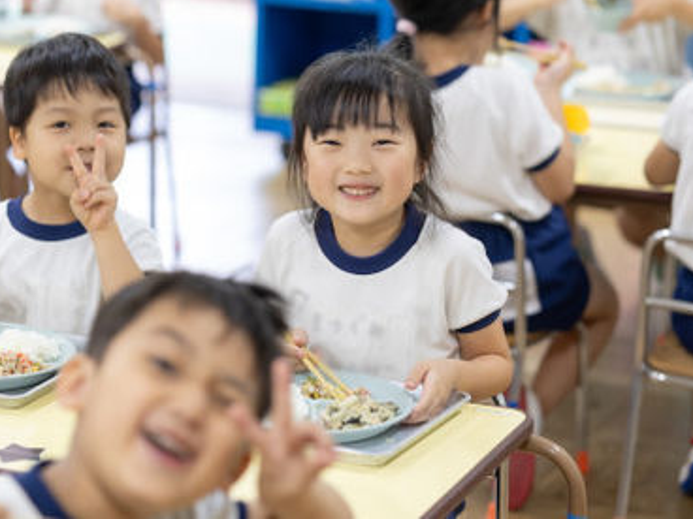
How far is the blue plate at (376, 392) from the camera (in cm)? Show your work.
Edge pixels: (296, 406), (418, 397)
Real size ~ 15.9 cm
Apparent size = sqrt((418 - 296)**2 + (406 - 397)**2) = 122 px
Focal length ~ 1480 px
Distance from the camera = focal length * real size / apparent size = 1480 * 15.9 / 122 = 192.9 cm
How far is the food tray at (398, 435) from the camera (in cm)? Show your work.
Edge pixels: (340, 457), (469, 402)
Real size ~ 17.3 cm
Apparent size = sqrt((469 - 340)**2 + (457 - 402)**2) = 140 px
Distance from the camera = focal length * real size / apparent size = 1480 * 17.3 / 140 = 182.9 cm
